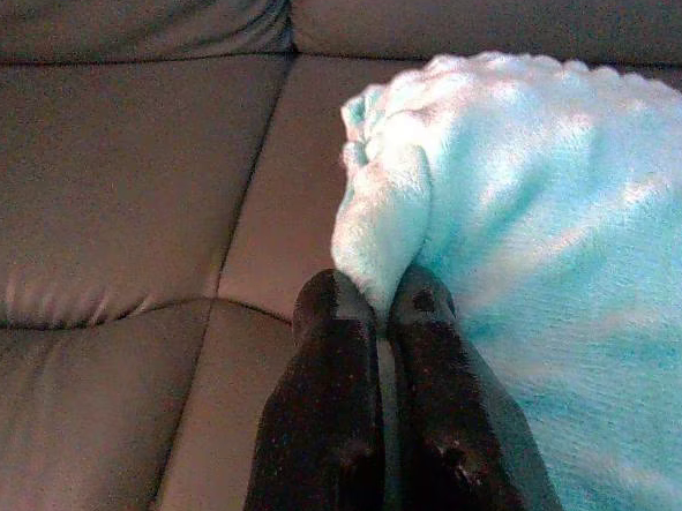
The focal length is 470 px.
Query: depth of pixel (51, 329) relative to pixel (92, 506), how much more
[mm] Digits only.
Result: 74
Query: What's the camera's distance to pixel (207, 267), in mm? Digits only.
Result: 339
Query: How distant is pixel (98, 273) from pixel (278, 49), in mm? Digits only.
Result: 278
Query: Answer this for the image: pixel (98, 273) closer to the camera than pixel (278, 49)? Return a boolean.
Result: True
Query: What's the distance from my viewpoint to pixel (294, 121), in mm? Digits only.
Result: 414
